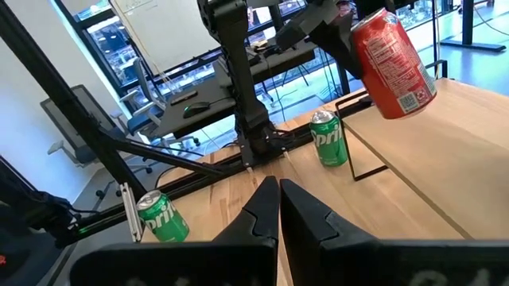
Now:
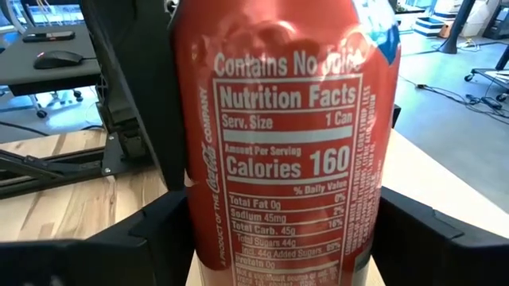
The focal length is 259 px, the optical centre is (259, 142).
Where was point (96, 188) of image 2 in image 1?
[242, 177]
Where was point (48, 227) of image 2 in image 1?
[223, 200]
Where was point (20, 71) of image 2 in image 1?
[177, 122]
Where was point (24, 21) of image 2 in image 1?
[156, 96]
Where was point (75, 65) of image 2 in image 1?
[205, 110]
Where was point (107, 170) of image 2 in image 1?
[247, 163]
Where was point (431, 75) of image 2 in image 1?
out of view
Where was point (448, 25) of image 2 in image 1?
out of view
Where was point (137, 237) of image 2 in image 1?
on the gripper
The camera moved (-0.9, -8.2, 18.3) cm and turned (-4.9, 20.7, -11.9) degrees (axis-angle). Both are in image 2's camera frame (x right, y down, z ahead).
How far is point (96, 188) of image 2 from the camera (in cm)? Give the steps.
In image 1: (242, 177)
Lens distortion: small
Corrected for the turn = (242, 177) rotated by (4.9, -20.7, 11.9) degrees = (137, 142)
Disparity in y = 142 - 188 = -46 px
Pixels from centre = 142 - 142 = 0 px
Depth = (focal length · move down - pixels from centre · move ahead) / disparity = (259 · (-8.2) - 0 · 18.3) / (-46) = (-2123.8 - 0) / (-46) = -2123.8 / (-46) = 46.2 cm
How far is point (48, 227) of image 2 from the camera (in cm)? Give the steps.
In image 1: (223, 200)
Lens distortion: small
Corrected for the turn = (223, 200) rotated by (4.9, -20.7, 11.9) degrees = (109, 163)
Disparity in y = 163 - 227 = -64 px
Pixels from centre = 163 - 142 = 21 px
Depth = (focal length · move down - pixels from centre · move ahead) / disparity = (259 · (-8.2) - 21 · 18.3) / (-64) = (-2123.8 - 384.3) / (-64) = -2508.1 / (-64) = 39.2 cm
